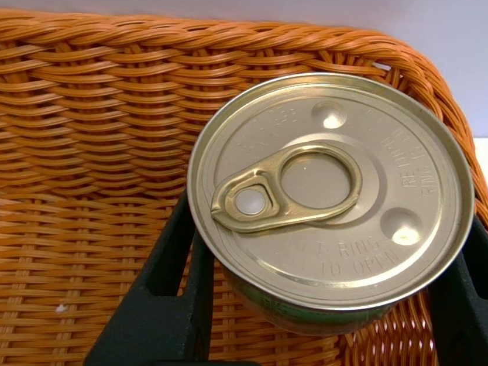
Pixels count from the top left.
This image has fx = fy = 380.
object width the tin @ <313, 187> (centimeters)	6.9
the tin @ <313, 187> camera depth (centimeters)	9.7
